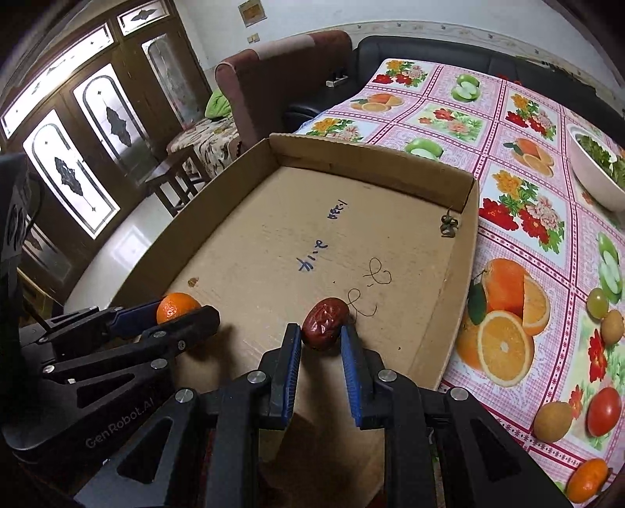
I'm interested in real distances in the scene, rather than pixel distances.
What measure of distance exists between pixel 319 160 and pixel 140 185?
301.9cm

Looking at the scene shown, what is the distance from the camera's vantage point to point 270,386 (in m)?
0.076

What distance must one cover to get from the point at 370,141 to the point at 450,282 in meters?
0.201

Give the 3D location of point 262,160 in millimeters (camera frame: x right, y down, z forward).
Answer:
(-58, -113, 227)

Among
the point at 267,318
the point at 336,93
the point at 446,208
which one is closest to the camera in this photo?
the point at 267,318

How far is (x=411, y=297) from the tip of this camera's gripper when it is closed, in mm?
59

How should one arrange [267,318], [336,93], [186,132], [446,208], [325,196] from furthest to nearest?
[186,132], [336,93], [325,196], [446,208], [267,318]

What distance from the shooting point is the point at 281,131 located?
3.937ft

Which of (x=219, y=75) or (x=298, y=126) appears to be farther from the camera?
(x=298, y=126)

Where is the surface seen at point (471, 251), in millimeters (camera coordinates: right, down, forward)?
(81, -9, 109)

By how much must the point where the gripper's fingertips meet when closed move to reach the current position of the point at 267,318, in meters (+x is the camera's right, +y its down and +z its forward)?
(-0.034, -0.006, 0.017)

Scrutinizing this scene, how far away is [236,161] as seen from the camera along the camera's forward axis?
20.5 cm

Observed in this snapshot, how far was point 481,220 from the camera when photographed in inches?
6.40

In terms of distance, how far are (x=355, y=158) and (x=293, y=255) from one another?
101mm

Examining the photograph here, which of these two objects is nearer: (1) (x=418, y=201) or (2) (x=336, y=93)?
(1) (x=418, y=201)

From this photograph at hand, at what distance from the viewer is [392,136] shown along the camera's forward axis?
0.806 feet

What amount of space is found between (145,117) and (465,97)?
3.033 m

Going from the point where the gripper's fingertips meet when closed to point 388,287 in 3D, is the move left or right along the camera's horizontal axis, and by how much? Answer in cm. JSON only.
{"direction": "right", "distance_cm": 4.2}

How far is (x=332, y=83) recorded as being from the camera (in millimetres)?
1115

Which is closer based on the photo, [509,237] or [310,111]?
[509,237]

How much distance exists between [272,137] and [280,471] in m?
0.274

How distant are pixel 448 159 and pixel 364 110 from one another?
0.161 meters

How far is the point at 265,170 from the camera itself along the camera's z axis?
0.234 m

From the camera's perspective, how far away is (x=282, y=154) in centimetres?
22.9

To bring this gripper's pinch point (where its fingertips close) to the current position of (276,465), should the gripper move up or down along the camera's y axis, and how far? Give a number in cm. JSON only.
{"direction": "down", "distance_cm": 6.9}

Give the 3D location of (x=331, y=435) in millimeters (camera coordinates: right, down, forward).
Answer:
(7, 86, 103)

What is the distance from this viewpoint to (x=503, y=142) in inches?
8.33
